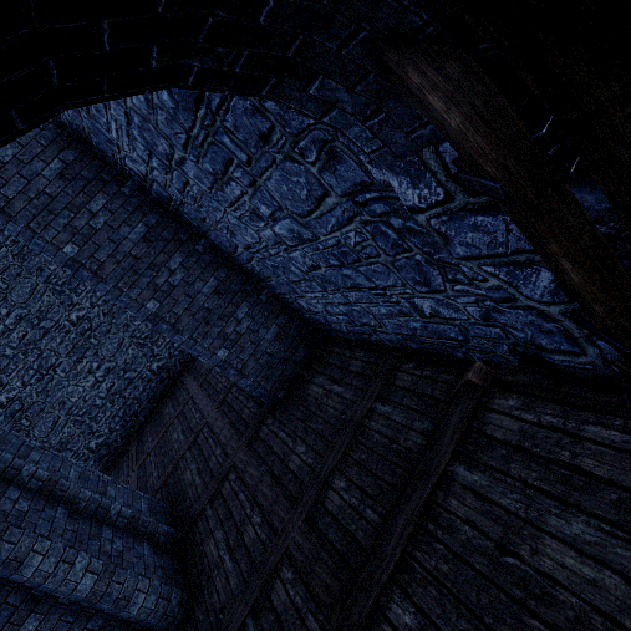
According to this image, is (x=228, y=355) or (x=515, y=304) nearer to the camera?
(x=515, y=304)

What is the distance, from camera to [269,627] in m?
4.71

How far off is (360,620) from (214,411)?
8.08 metres

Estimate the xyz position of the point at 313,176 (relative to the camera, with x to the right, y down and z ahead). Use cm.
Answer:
(-1, -115, 324)

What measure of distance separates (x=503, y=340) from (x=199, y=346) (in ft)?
17.9

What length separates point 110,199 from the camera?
22.3ft

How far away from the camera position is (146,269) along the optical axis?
708cm

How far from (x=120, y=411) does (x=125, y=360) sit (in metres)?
2.01

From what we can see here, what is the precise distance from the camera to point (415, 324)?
15.7 feet

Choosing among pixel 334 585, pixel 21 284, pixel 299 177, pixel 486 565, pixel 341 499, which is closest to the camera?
pixel 486 565

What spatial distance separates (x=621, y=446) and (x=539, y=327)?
90 centimetres

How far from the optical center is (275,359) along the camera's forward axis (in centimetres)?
811

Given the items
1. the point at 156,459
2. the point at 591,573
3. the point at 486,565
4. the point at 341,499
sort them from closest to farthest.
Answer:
the point at 591,573, the point at 486,565, the point at 341,499, the point at 156,459

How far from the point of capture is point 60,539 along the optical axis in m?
5.91

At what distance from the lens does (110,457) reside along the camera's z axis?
1637cm

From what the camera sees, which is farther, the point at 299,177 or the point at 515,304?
the point at 299,177

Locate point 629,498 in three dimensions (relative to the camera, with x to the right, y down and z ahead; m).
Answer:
(1.90, 1.10, 2.33)

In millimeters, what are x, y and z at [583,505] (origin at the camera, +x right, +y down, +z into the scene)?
(1722, 1216, 2499)

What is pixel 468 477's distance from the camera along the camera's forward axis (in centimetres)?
326

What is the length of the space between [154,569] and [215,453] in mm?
2619

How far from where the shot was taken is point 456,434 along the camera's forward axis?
140 inches

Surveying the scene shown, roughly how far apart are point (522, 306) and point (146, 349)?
53.6 feet
